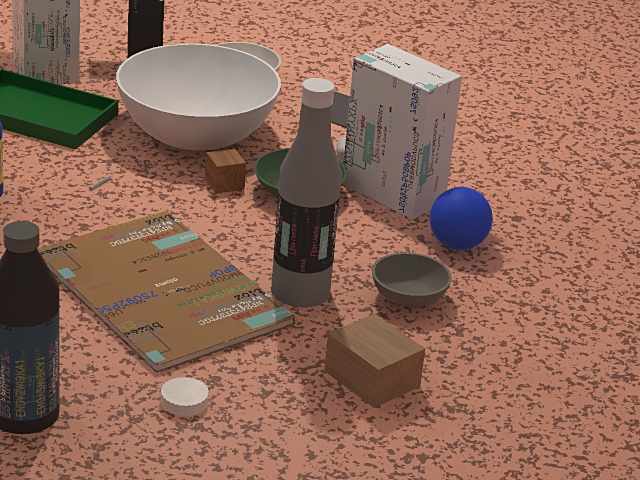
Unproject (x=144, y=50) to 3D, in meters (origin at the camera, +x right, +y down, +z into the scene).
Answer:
(-0.206, -0.222, 2.028)

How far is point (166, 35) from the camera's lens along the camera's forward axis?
223.7 cm

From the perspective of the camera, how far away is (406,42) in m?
2.276

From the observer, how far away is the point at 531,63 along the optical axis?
2251 millimetres

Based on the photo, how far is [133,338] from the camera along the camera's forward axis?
1632 mm

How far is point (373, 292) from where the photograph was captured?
175.0 centimetres

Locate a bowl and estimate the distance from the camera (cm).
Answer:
(411, 279), 176.5 cm

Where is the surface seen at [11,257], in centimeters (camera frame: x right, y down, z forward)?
(-25.7, 1.5, 143.9)

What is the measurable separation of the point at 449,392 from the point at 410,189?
1.057ft

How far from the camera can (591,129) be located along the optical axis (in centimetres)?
210.1

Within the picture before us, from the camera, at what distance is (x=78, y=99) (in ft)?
6.718

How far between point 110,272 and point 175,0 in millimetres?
705

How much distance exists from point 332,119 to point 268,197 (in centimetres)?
20.7

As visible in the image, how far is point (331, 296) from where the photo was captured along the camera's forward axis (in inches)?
68.41

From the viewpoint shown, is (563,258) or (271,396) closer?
(271,396)

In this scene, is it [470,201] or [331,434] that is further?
[470,201]

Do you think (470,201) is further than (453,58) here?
No

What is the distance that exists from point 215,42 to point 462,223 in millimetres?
573

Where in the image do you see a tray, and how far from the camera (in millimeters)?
(52, 110), 2027 millimeters
